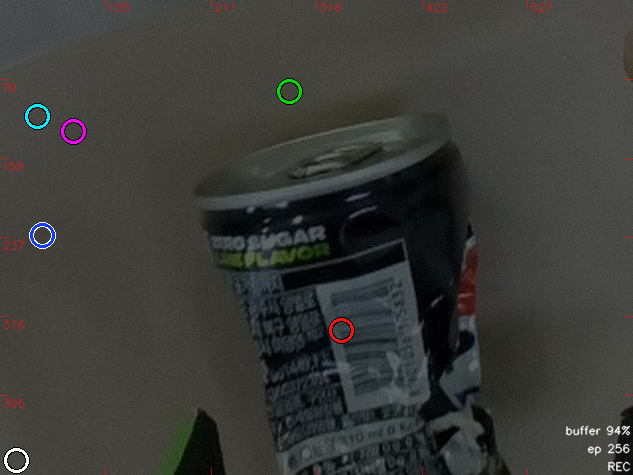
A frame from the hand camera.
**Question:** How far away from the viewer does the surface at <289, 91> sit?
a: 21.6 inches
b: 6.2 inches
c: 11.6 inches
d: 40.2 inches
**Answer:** b

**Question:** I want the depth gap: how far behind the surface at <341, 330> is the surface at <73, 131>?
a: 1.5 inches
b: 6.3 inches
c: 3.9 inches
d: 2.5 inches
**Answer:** a

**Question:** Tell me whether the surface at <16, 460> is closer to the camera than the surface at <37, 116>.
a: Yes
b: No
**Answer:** b

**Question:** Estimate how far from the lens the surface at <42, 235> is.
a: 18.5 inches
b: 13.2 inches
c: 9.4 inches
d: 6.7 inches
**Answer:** d

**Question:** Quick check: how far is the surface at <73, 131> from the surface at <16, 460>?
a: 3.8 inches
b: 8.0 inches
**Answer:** a

